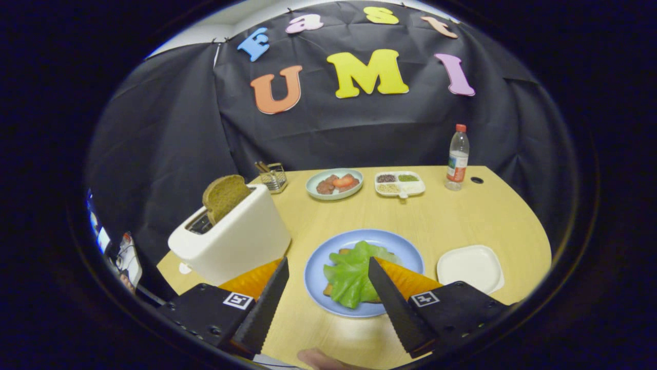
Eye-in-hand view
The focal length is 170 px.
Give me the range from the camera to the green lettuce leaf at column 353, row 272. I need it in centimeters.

roughly 21.9 cm

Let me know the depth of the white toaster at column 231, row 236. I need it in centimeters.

roughly 19.2 cm

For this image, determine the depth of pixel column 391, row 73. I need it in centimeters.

roughly 55.8 cm

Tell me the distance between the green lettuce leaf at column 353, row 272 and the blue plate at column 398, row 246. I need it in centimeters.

roughly 11.3 cm

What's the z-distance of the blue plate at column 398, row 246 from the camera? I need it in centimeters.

roughly 28.1 cm

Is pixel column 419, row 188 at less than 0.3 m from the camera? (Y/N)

N

